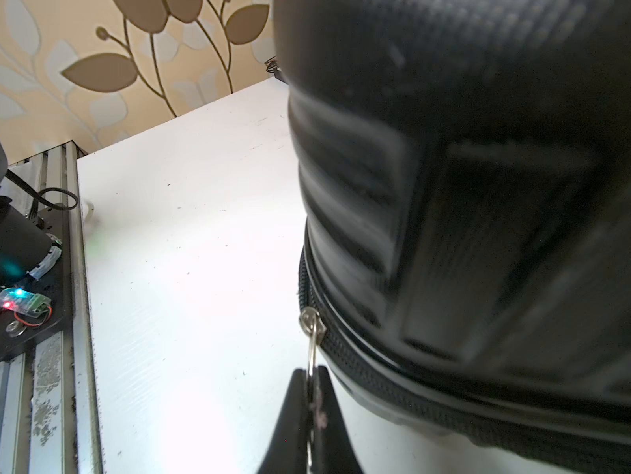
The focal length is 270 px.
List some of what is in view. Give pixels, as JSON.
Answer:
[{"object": "thin black zipper track", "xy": [392, 381]}]

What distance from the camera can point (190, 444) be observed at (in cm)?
17.1

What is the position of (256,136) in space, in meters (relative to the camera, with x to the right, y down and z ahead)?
(-0.094, -0.149, 0.414)

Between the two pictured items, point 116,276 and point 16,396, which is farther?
point 116,276

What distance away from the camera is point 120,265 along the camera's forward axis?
0.274 meters

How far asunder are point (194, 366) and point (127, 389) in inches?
2.06

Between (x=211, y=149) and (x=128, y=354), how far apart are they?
28.9cm

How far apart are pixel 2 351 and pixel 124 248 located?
0.121 metres

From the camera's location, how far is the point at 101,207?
1.120ft

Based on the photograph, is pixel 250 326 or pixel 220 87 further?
pixel 220 87

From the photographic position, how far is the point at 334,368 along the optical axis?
10.5 cm

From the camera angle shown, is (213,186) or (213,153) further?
(213,153)

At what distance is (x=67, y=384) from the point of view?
20.3 cm

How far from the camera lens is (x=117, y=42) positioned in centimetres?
45.6

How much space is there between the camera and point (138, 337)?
0.222 metres

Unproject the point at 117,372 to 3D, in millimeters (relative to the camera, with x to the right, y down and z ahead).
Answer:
(-160, 101, 205)

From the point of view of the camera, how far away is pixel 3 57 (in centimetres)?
38.0

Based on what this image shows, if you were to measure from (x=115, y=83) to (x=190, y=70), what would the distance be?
0.146m
